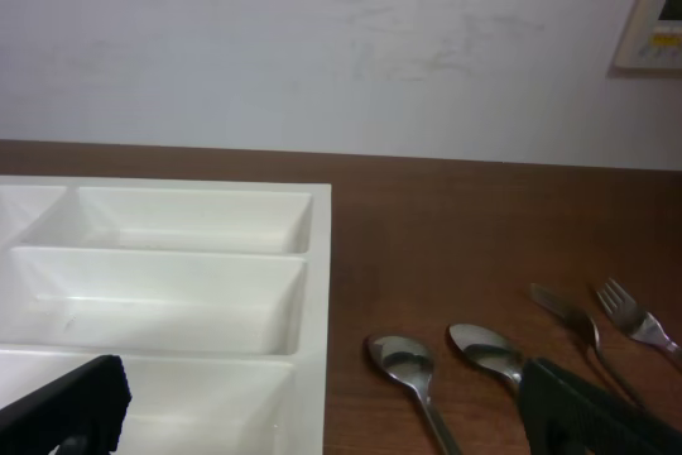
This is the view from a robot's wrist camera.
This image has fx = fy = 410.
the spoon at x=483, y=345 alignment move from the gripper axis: Right: 12.7 cm, then down: 14.5 cm.
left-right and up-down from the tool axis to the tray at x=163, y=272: Left: 12.9 cm, then down: 10.3 cm.
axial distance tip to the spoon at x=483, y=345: 17.9 cm.
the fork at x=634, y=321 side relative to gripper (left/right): Right.
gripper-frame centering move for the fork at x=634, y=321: Right: 26.3 cm, then down: 14.3 cm.
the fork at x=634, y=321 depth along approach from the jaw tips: 20.6 cm.
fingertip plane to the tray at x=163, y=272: 21.7 cm.
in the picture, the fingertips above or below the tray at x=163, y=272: Below.
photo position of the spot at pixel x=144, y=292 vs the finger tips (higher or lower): Higher.
